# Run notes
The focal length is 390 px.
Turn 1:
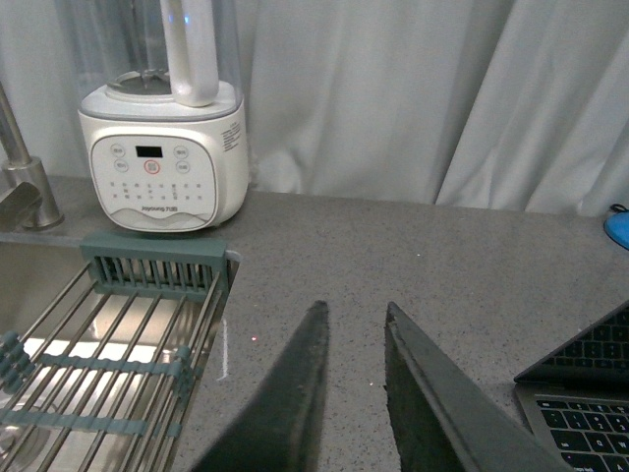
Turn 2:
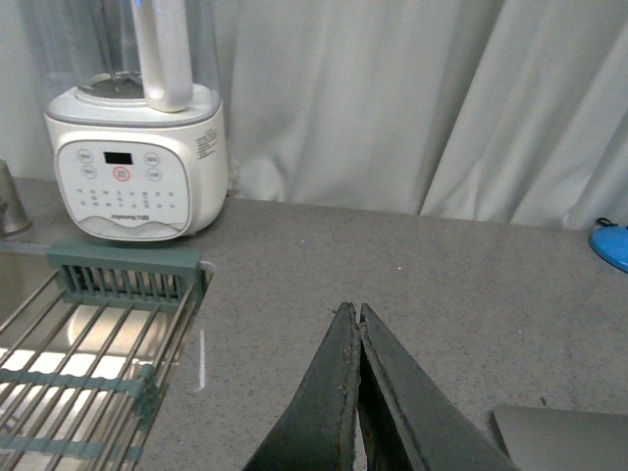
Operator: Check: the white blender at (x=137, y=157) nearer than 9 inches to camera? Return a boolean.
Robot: false
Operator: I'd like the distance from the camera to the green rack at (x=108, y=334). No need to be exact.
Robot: around 19 inches
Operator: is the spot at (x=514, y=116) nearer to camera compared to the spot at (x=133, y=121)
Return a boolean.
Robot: false
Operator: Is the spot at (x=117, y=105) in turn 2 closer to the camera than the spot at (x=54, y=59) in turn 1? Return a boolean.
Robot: true
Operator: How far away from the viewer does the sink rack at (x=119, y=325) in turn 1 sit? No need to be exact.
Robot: around 20 inches
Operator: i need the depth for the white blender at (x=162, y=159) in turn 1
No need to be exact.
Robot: around 19 inches
